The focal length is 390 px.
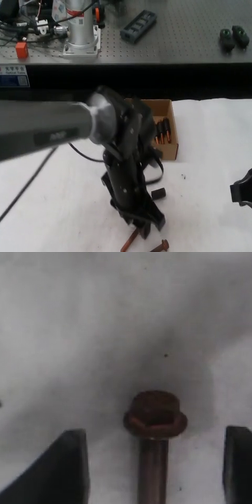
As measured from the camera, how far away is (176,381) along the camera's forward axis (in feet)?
0.426

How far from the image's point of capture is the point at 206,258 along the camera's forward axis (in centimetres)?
11.8

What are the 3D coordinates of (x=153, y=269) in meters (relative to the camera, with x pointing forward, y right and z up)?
(0.116, 0.008, 0.033)

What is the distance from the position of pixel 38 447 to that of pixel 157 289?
6.2 cm

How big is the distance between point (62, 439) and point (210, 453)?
5.8cm

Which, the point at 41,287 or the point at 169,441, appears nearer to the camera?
the point at 41,287

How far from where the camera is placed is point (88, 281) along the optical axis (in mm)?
114

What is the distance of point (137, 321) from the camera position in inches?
4.75

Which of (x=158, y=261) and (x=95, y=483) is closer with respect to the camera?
(x=158, y=261)

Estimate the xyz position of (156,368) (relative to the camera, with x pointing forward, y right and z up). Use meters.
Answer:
(0.127, 0.010, 0.003)

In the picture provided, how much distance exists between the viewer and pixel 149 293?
118 mm

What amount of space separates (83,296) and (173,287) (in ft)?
0.090

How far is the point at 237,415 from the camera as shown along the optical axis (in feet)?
0.453

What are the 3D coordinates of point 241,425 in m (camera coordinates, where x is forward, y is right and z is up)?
(0.140, 0.041, -0.017)

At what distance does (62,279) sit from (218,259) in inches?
1.91

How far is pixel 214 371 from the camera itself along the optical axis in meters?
0.131

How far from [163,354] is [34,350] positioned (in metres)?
0.040

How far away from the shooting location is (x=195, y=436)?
0.137 metres

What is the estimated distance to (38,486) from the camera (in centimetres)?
8.7

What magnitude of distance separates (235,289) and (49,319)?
0.059 meters
